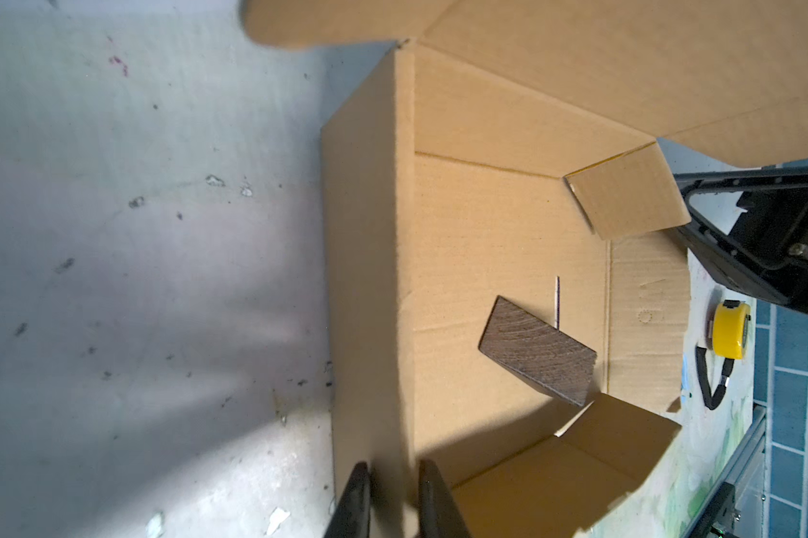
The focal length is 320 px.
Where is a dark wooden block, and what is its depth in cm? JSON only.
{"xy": [519, 342], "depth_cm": 16.5}
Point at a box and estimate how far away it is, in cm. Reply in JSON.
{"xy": [500, 186], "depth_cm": 15.8}
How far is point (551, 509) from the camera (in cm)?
15.0
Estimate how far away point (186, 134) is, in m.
0.096
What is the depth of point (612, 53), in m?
0.071
